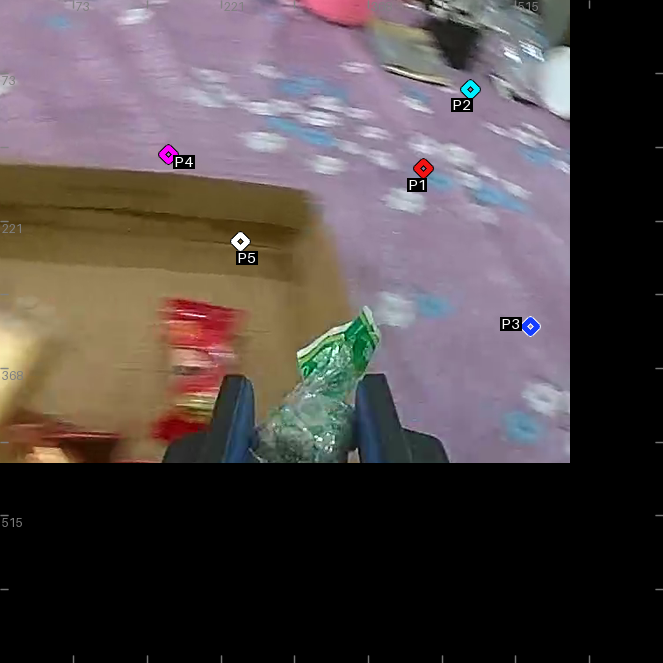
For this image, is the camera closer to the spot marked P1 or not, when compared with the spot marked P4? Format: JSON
{"result": false}
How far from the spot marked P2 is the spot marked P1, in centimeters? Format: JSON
{"result_cm": 21.6}
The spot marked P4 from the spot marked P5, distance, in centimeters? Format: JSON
{"result_cm": 8.0}
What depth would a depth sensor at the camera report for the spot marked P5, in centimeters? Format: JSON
{"result_cm": 28.9}
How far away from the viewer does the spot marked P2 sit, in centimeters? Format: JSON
{"result_cm": 56.2}
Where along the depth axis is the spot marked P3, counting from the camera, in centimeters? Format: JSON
{"result_cm": 32.3}
